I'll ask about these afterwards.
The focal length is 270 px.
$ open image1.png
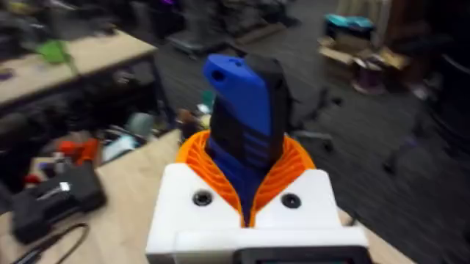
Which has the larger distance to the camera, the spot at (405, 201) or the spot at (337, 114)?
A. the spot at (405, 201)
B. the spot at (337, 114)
B.
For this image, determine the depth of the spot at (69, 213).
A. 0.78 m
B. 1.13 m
A.
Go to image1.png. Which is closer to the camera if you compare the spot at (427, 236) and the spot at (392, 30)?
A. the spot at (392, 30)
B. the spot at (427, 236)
B.
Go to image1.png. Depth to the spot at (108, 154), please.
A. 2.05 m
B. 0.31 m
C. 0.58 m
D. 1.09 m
D.
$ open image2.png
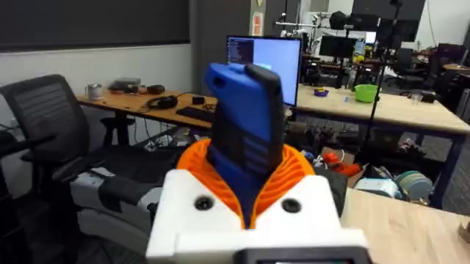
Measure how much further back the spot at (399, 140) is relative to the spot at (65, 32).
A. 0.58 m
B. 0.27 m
A.
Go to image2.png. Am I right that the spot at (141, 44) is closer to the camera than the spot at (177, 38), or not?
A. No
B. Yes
B.
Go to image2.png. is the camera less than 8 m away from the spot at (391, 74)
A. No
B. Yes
B.
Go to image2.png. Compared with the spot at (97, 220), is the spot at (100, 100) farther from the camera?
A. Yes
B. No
A.
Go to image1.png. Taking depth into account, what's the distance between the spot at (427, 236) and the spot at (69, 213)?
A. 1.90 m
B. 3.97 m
A.
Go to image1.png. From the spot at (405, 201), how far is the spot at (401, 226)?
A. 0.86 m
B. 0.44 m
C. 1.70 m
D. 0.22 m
D.
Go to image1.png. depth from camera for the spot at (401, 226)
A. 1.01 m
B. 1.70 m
B.
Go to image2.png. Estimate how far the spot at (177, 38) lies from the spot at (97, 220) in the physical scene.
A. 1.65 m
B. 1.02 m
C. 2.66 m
C.
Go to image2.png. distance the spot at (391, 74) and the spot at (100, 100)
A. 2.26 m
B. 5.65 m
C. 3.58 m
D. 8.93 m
B.
